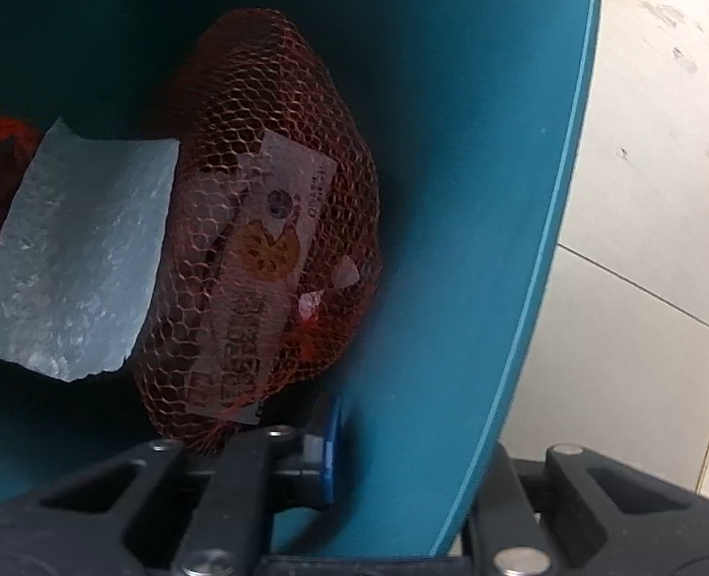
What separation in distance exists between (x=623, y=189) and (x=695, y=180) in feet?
0.345

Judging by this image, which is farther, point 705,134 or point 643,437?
point 705,134

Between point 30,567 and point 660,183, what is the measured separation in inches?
20.46

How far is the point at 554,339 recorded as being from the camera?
386 millimetres

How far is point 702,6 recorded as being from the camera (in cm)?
50.2

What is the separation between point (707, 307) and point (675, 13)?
356mm

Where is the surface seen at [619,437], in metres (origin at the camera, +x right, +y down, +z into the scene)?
(0.216, 0.122, 0.384)

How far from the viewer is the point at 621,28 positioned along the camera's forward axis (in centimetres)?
45.9

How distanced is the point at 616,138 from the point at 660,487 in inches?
17.36

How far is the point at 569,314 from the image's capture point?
39.2 centimetres

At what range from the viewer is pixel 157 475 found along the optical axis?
7.6 centimetres

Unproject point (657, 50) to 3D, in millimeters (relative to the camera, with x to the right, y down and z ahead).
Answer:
(325, -259, 465)

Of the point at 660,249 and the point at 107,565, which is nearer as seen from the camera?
the point at 107,565

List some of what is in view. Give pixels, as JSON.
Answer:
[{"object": "teal trash bin", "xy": [450, 50]}, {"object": "red net bag", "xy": [278, 199]}]

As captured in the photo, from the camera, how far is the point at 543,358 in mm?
382

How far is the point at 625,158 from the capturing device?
428mm

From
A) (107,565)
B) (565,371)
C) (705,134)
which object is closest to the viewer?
(107,565)

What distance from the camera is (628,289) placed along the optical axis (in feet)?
1.332
